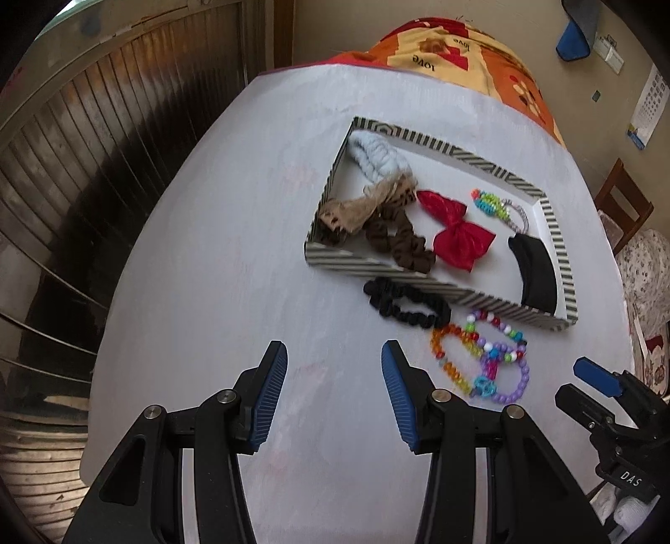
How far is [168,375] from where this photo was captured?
0.180 metres

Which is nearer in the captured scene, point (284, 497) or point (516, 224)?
point (284, 497)

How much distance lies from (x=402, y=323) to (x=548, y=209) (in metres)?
0.320

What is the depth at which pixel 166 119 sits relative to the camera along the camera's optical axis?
0.309 metres

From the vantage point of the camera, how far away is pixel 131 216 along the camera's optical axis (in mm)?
311

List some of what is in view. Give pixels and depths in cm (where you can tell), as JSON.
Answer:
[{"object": "pale blue scrunchie", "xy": [377, 157], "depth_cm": 26.6}, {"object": "grey hair tie", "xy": [501, 209]}, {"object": "tan leopard-print bow", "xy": [356, 209], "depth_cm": 22.4}, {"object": "red bow", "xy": [454, 232], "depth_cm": 25.2}, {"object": "striped tray", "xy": [379, 266], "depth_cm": 20.6}, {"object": "orange bead bracelet", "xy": [449, 365]}]

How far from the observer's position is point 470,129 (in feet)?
1.175

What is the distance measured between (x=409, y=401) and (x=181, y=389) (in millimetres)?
193

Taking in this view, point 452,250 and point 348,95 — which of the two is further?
point 348,95

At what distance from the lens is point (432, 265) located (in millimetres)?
239

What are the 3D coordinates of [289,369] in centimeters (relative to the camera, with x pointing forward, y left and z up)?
(19.8, 3.7, -7.2)

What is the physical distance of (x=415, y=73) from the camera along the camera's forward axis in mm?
361

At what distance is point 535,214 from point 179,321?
50.7cm

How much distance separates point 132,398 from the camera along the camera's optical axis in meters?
0.163

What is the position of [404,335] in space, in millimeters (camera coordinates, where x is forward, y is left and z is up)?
(219, -61, -49)

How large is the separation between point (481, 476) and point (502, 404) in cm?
7.8

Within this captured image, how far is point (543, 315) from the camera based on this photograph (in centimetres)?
20.5

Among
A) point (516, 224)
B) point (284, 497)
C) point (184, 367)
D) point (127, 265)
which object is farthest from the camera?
point (516, 224)
